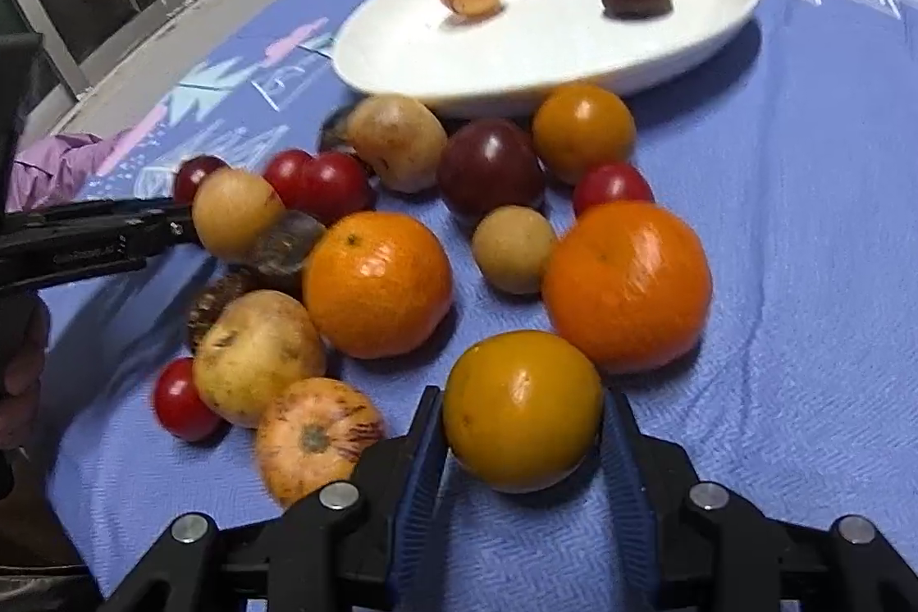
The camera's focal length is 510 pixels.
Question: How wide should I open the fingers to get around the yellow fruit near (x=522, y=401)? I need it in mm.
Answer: 36 mm

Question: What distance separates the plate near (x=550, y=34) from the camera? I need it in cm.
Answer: 26.6 cm

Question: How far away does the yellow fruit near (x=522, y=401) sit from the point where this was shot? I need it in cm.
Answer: 10.4 cm

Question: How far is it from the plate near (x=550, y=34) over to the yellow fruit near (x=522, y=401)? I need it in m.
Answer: 0.232 m

